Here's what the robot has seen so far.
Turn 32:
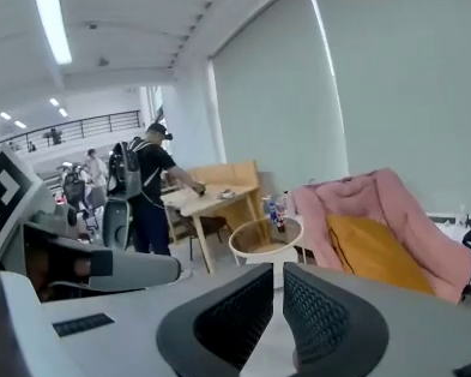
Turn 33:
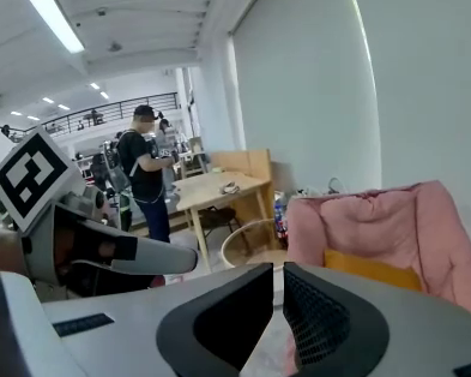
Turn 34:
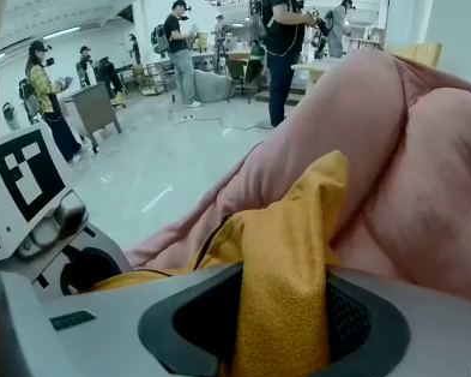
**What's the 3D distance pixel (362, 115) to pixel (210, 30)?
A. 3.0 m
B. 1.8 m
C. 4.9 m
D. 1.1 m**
C

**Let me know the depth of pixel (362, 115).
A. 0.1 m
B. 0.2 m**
B

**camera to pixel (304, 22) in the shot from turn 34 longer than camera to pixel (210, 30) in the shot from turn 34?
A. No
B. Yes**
A

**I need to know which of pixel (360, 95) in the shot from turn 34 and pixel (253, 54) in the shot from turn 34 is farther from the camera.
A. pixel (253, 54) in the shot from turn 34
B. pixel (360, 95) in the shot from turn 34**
A

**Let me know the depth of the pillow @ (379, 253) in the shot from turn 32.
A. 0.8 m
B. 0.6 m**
B

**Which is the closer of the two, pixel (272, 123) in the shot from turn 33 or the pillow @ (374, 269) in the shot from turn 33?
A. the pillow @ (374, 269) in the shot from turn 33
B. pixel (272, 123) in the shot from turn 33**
A

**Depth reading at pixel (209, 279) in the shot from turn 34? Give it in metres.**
0.1 m

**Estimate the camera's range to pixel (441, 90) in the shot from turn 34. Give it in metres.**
0.1 m

